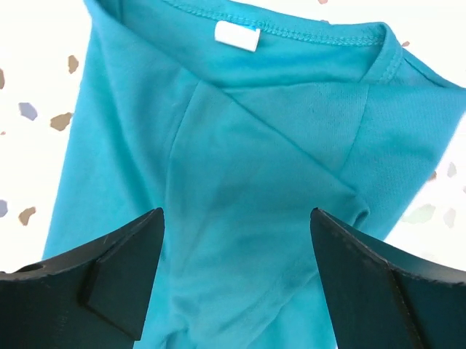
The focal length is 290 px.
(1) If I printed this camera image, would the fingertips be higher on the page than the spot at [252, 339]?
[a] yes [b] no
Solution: [a]
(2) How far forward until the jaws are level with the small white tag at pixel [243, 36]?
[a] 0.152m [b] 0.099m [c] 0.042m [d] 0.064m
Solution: [b]
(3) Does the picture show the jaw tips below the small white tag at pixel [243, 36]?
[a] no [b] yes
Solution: [b]
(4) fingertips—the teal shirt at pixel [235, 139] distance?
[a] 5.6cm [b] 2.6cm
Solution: [a]
